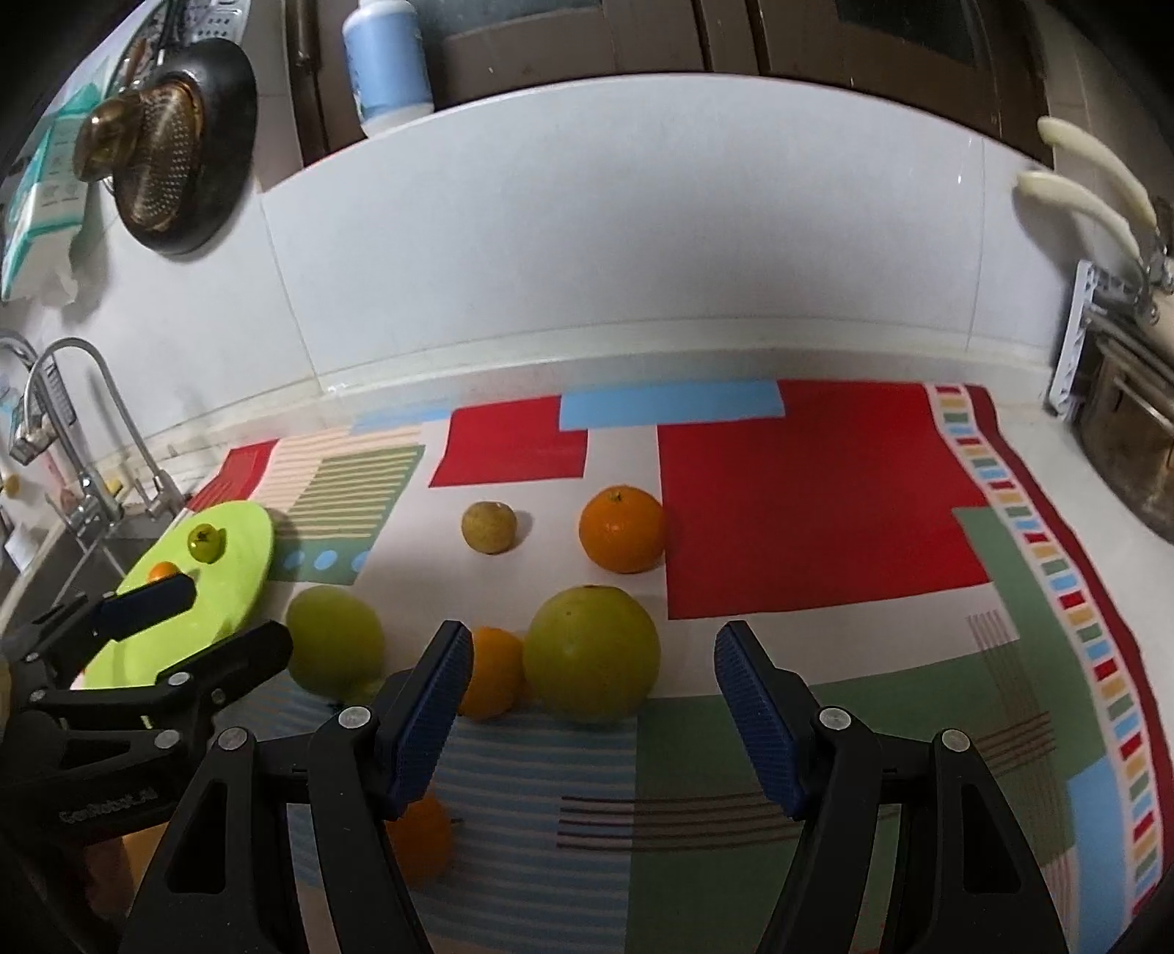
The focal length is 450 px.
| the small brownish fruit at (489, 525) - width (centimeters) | 3 |
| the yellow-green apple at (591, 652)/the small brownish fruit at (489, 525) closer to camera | yellow-green apple |
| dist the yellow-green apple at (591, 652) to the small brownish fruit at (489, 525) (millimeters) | 108 |
